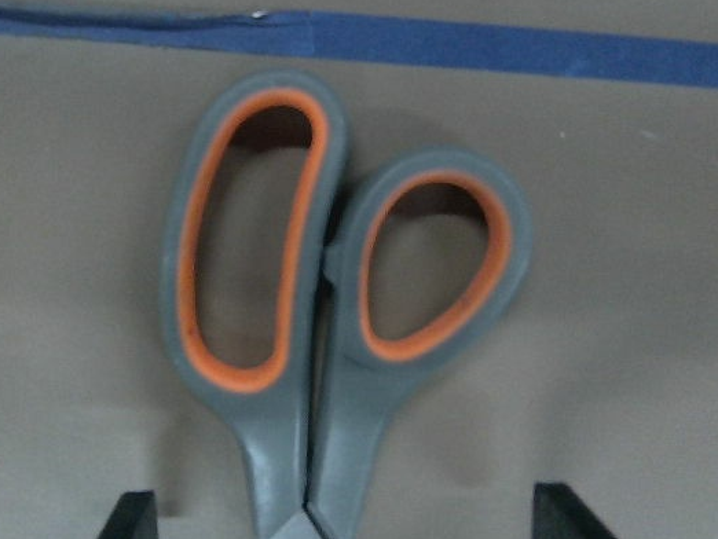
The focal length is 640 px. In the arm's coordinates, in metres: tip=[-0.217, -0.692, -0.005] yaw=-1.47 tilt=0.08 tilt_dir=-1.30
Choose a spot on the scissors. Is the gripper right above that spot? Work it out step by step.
Scissors: pixel (307, 486)
Where the gripper would land: (340, 501)
Gap right in the picture ≈ -0.010 m
Gap up in the picture ≈ 0.011 m
Picture right, in the arm's axes = (cos(yaw), sin(yaw)) = (cos(-1.47), sin(-1.47)) = (0.101, -0.995)
Picture up, in the arm's axes = (-sin(yaw), cos(yaw)) = (0.995, 0.101)
Move = gap right × picture right + gap up × picture up = -0.010 × (0.101, -0.995) + 0.011 × (0.995, 0.101) = (0.010, 0.011) m
Target = tip + move = (-0.217, -0.692) + (0.010, 0.011) = (-0.207, -0.681) m
Length of the move = √(0.010² + 0.011²) = 0.015 m
Lined up (within 0.02 m)? 0.015 < 0.02, so yes
